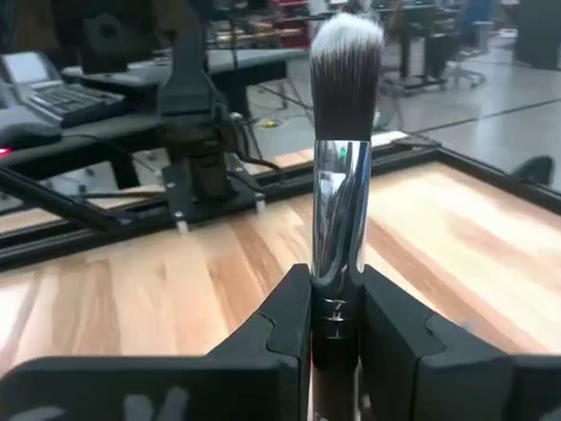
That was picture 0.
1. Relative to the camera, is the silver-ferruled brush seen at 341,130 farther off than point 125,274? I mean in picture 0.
no
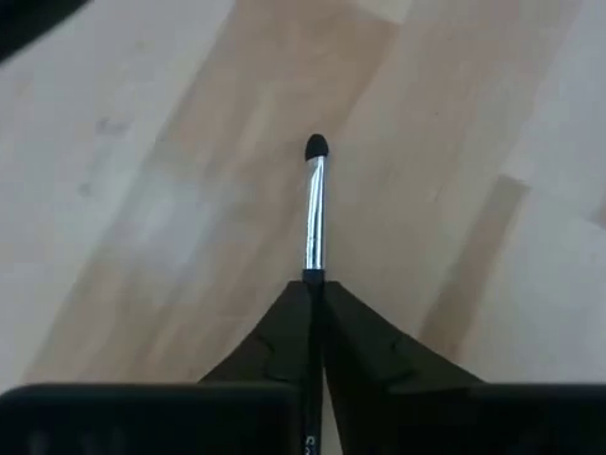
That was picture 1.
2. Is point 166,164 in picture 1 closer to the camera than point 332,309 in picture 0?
no
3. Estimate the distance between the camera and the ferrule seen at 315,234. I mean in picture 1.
about 11 cm
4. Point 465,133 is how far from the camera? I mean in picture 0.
about 313 cm
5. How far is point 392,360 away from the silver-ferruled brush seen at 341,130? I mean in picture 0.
about 5 cm
